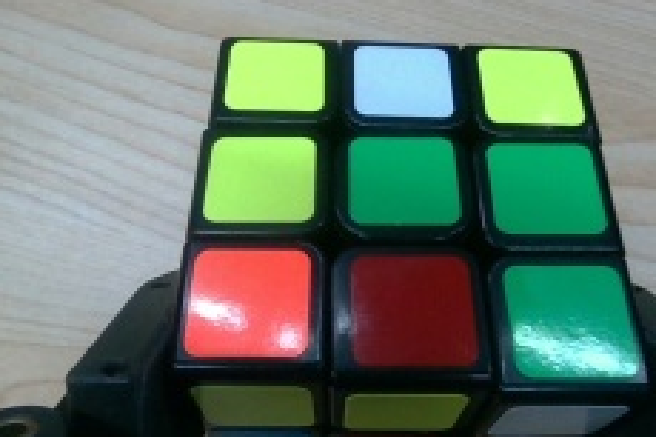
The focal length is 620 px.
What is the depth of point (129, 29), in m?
0.179
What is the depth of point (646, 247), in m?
0.143
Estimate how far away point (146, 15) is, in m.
0.182
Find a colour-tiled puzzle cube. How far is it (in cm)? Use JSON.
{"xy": [406, 352], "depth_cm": 6.4}
